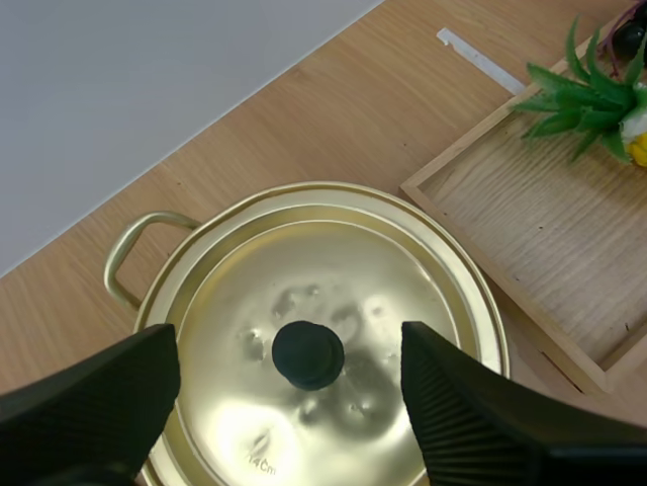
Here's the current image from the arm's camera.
> Please report the distance between the lens and pixel <620, 261>.
The camera is 23.6 cm from pixel <620, 261>.
> whether pixel <385, 224> is farther from the viewer than pixel <623, 297>
Reply YES or NO.
NO.
> Which object lies further away from the lens, pixel <302, 165> or pixel <432, 265>?
Looks like pixel <302, 165>.
